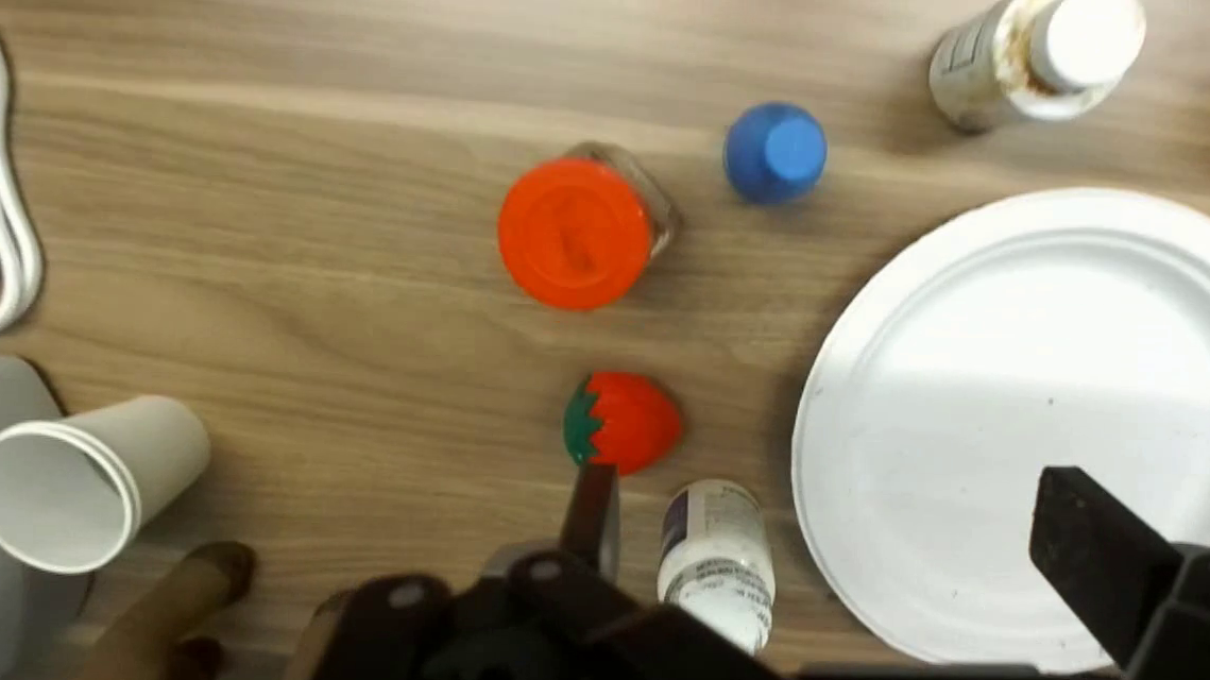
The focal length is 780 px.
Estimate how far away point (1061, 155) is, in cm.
31.2
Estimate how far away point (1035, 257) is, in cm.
32.1
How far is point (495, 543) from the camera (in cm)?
37.1
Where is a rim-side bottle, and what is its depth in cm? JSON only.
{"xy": [721, 551], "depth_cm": 29.3}
